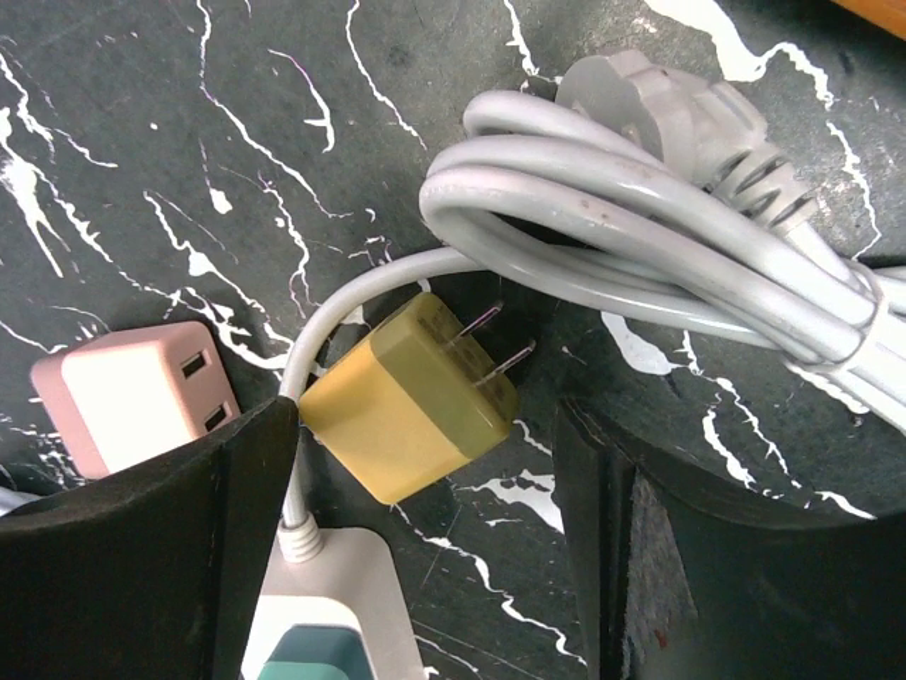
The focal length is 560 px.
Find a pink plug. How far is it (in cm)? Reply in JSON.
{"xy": [135, 390], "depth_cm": 15.3}
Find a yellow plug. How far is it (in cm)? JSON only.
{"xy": [412, 411], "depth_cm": 13.8}
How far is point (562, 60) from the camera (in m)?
0.127
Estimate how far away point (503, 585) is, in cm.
18.9
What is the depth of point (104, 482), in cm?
8.7
